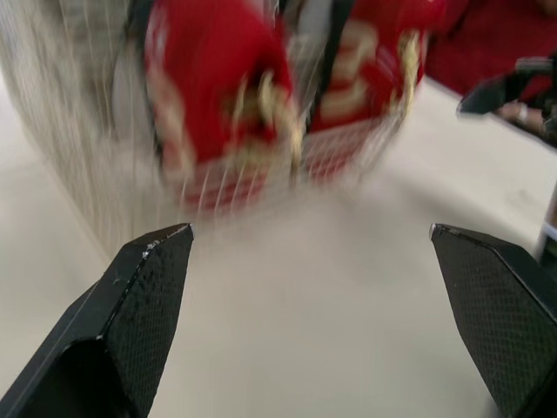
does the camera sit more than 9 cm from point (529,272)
no
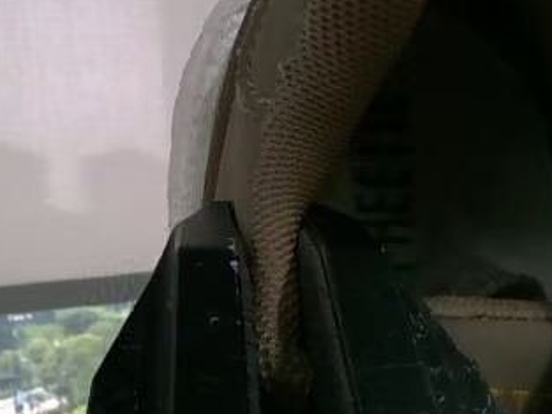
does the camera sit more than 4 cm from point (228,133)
yes
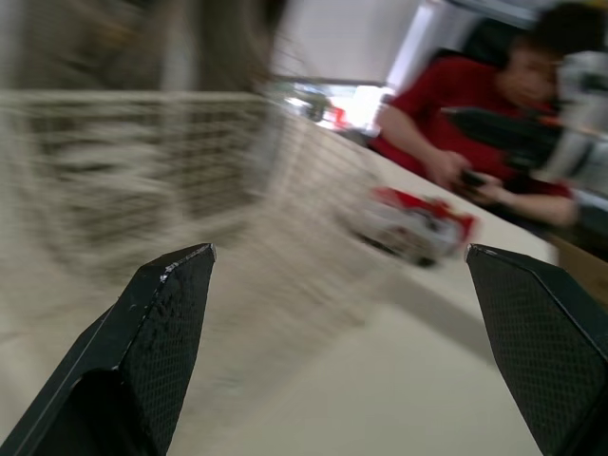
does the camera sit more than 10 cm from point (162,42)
yes
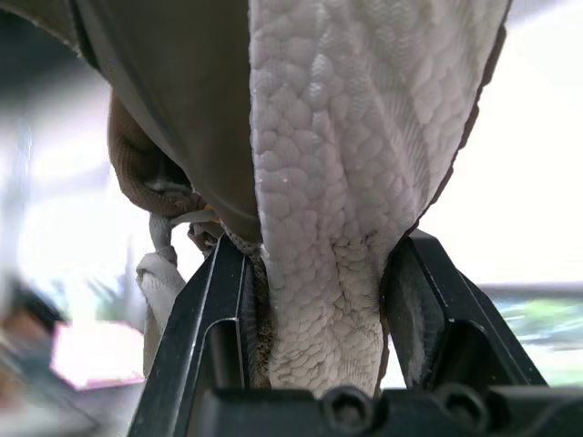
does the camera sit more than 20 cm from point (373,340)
no
